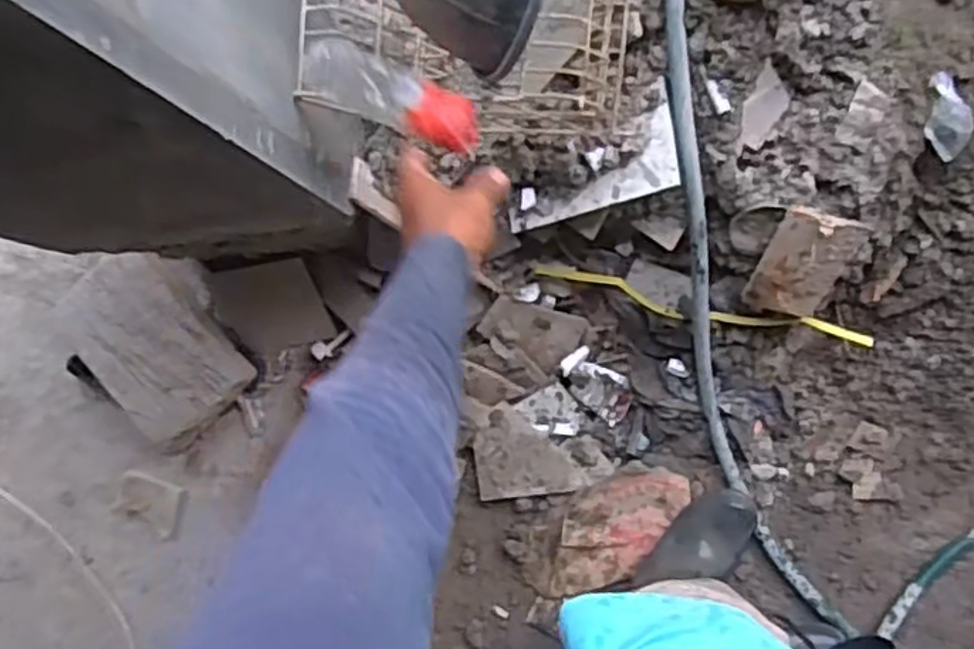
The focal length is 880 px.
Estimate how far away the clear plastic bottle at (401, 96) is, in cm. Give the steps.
Edges: (302, 55), (480, 140)
Actual size ≈ 19.6 cm
Size in pixels = √((480 − 302)² + (140 − 55)²) = 197 px
Distance from the camera = focal length × actual size / size in pixels = 880 × 19.6 / 197 = 87.6 cm
